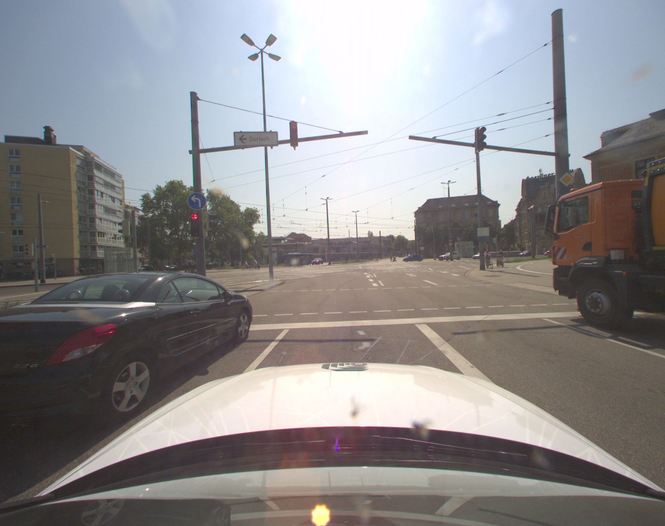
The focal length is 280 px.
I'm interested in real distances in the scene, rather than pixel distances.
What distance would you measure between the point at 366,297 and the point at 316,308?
2.72m

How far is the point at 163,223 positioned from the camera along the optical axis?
194 feet

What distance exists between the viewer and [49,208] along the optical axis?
50.0 m

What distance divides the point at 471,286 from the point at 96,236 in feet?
223

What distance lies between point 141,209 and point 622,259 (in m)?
74.1

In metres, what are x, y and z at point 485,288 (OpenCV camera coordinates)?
(7.03, 1.18, 12.66)

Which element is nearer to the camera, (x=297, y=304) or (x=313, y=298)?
(x=297, y=304)

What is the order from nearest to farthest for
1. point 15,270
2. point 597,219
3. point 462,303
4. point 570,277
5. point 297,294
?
point 597,219
point 570,277
point 462,303
point 297,294
point 15,270

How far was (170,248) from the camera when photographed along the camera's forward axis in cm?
6113

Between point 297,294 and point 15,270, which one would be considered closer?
point 297,294

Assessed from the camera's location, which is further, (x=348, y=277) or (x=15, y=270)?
(x=15, y=270)

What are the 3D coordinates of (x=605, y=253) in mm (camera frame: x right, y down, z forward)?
(5622, -195, 5572)

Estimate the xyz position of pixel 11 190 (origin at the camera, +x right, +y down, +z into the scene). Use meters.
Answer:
(-54.40, -12.20, 48.90)

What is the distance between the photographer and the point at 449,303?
9.01 meters

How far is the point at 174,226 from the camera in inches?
2354

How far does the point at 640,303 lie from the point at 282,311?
7856 millimetres

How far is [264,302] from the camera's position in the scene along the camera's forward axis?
1011cm

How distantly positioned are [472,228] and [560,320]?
7928 centimetres

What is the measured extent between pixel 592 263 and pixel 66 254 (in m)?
68.9

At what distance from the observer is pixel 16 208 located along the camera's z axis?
1931 inches

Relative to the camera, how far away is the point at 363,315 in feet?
24.4

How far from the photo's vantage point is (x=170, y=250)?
211 feet

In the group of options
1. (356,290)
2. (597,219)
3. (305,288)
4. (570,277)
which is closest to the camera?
(597,219)
